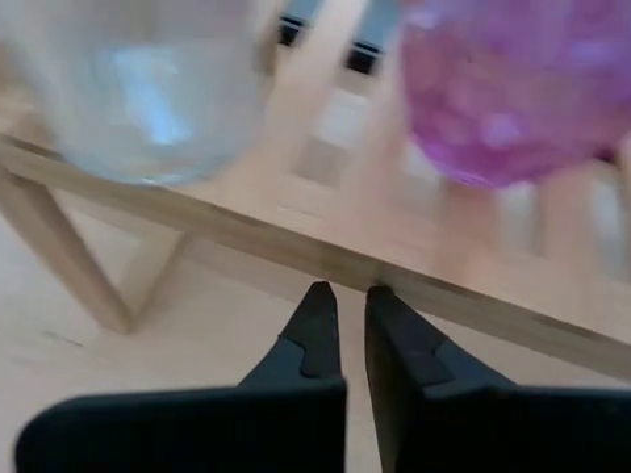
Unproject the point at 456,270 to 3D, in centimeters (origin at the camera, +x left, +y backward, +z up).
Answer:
(-3.5, -10.5, -0.8)

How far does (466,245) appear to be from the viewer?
10.9 cm

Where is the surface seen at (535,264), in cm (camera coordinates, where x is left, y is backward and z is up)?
(-5.6, -10.8, -0.7)

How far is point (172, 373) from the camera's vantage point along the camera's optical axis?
0.243 metres

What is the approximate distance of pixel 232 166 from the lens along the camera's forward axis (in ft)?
0.368

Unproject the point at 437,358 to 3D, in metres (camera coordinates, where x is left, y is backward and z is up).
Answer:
(-0.019, -0.066, -0.019)

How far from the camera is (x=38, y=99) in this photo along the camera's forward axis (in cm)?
11.2

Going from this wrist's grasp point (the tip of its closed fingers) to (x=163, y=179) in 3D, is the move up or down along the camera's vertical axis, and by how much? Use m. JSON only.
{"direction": "up", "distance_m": 0.033}

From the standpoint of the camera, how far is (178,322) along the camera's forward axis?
259 millimetres

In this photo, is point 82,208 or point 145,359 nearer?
point 145,359

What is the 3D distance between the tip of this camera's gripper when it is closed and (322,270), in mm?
14

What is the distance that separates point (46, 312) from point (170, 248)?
80 millimetres

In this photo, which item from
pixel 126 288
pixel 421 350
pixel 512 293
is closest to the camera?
pixel 421 350

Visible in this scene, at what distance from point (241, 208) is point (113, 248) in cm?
21.0

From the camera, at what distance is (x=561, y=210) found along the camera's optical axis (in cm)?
11.6

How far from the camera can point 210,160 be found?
112mm

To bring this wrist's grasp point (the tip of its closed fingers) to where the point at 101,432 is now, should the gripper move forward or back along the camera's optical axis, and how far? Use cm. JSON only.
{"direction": "back", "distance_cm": 7.2}

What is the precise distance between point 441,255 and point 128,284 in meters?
0.220

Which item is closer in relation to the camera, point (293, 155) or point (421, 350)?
point (421, 350)

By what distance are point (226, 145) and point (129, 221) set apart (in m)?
0.205

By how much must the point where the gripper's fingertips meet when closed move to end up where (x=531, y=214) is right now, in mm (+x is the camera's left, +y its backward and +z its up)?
(-48, -6, 24)

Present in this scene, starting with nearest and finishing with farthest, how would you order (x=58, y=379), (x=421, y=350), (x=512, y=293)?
(x=421, y=350)
(x=512, y=293)
(x=58, y=379)

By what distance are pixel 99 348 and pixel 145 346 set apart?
26mm

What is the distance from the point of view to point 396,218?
111mm

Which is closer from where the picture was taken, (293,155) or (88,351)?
(293,155)

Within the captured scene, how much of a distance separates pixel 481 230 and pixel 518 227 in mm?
11

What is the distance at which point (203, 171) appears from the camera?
0.110m
